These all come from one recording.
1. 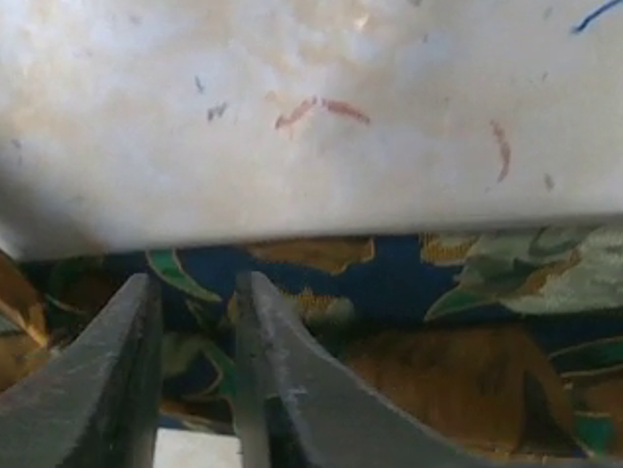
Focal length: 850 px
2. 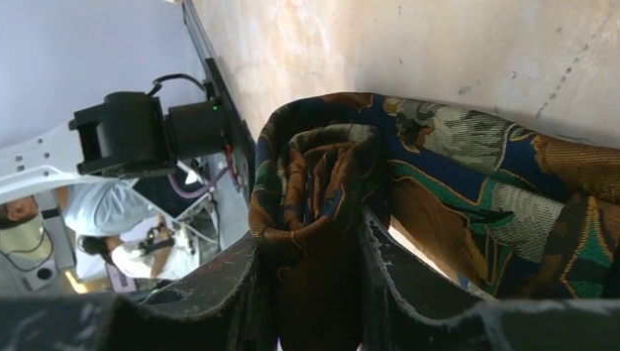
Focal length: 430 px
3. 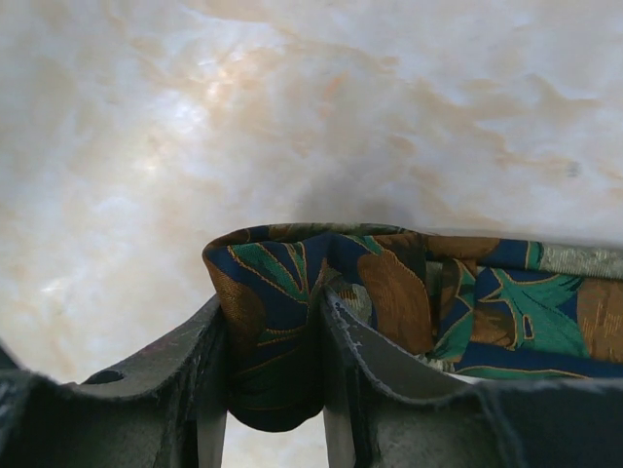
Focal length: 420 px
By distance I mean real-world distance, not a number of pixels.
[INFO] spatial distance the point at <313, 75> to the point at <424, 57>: 4.7 cm
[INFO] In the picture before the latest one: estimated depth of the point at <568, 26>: 8.7 cm
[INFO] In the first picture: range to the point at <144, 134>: 20.8 cm
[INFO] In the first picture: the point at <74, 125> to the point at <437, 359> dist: 10.5 cm
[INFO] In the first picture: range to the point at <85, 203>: 21.9 cm
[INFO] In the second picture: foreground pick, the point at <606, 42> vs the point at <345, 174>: The point at <606, 42>
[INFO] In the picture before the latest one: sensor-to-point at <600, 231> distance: 7.7 cm
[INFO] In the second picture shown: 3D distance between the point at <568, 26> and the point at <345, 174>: 6.6 cm
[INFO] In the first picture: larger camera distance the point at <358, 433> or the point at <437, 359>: The point at <437, 359>
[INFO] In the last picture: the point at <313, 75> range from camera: 18.8 cm
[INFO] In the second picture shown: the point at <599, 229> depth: 7.7 cm
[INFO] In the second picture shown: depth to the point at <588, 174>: 8.3 cm
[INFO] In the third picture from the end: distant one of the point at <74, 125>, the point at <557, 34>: The point at <74, 125>
